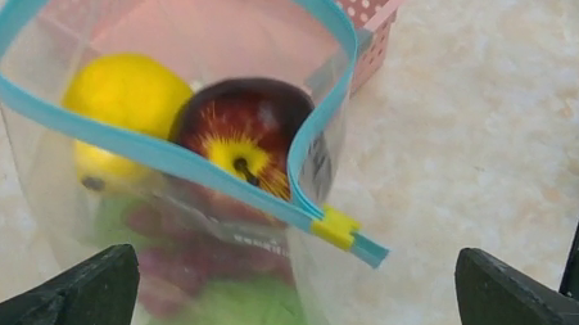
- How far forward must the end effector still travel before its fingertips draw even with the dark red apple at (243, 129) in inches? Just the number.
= 2.9
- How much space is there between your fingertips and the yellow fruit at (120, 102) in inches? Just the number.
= 5.5
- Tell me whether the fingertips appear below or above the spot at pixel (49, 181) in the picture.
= below
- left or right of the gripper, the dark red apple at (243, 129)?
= left
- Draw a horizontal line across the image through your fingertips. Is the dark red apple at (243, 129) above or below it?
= above
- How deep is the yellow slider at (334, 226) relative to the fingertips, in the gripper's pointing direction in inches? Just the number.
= 0.9
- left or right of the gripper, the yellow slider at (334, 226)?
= right
